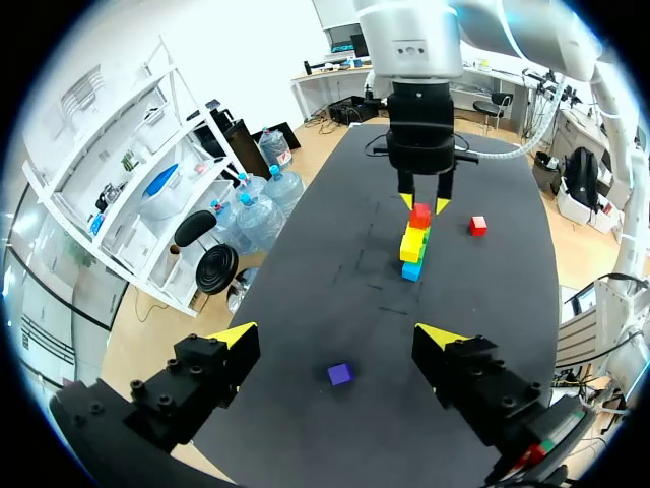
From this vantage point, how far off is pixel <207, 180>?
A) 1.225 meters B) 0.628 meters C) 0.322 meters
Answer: A
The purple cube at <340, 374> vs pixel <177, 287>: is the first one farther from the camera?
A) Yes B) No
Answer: B
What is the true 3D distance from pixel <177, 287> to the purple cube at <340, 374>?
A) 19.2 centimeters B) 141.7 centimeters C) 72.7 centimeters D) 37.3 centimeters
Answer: B
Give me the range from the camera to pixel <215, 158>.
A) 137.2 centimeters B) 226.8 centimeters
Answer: A
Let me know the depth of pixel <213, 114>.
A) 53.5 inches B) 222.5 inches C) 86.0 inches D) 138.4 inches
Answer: A
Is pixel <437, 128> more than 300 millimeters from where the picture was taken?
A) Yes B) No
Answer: B
